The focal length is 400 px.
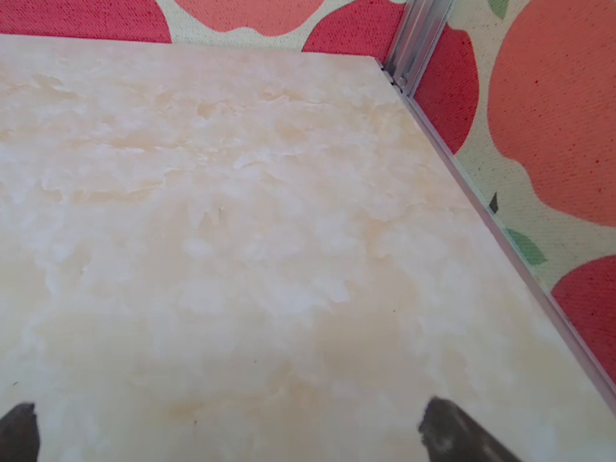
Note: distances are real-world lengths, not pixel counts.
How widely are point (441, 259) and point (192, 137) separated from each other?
0.623ft

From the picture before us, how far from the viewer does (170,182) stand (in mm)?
257

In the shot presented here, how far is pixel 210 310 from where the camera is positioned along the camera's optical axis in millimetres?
210

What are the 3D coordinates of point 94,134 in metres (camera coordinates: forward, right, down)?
(0.266, -0.158, -0.067)

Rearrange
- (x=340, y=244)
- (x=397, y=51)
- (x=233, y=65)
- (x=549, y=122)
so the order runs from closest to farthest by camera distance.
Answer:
1. (x=340, y=244)
2. (x=549, y=122)
3. (x=233, y=65)
4. (x=397, y=51)

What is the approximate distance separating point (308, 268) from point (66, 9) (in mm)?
353

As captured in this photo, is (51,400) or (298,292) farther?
(298,292)

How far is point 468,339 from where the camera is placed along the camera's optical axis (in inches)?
9.66

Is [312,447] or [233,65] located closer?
[312,447]

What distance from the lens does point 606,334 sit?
31.7 centimetres

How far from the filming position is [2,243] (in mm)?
196

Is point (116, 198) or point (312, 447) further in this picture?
point (116, 198)

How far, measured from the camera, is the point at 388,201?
301mm

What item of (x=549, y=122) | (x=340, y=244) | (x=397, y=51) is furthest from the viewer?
(x=397, y=51)

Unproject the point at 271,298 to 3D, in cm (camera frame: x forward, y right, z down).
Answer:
(22.5, -2.2, 3.4)

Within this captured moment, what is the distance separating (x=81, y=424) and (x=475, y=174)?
1.261 ft

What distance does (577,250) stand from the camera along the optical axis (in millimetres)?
332

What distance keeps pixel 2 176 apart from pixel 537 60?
408mm

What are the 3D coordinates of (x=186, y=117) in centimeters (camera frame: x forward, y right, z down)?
(30.4, -9.9, -8.6)

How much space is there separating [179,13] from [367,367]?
36.9 cm

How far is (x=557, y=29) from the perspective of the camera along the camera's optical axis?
336 millimetres

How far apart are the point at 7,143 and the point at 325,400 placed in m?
0.25

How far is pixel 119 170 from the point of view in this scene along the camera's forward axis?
0.25 meters
